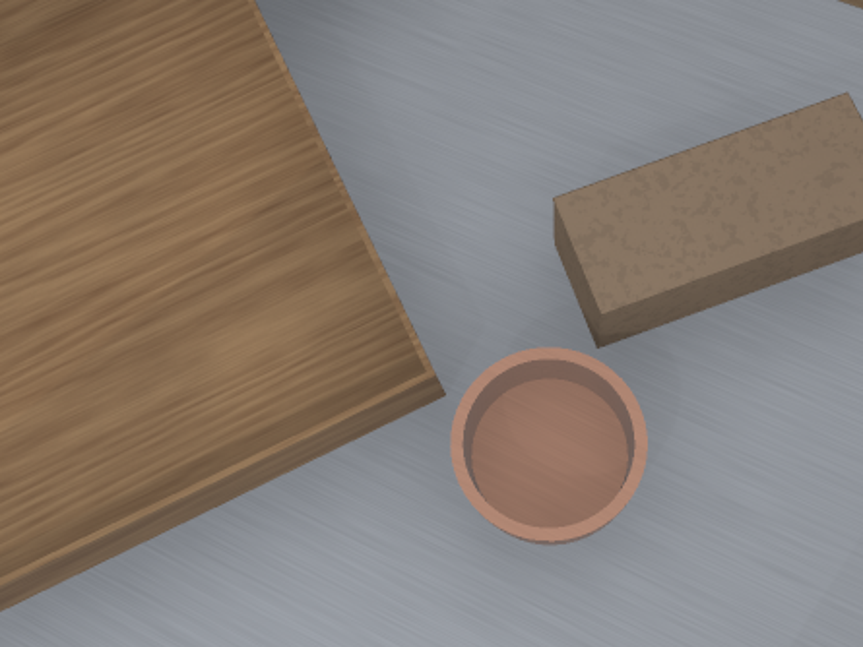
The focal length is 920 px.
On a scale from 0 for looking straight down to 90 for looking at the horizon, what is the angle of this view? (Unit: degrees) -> 20 deg
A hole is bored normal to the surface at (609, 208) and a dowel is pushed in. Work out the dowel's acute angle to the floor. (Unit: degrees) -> 90 deg
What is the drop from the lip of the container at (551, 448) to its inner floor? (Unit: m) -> 0.02 m
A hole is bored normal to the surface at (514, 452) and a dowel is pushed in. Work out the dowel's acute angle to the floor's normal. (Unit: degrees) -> 0 deg
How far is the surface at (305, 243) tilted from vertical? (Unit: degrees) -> 90 deg
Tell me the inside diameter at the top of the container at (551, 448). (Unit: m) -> 0.05 m
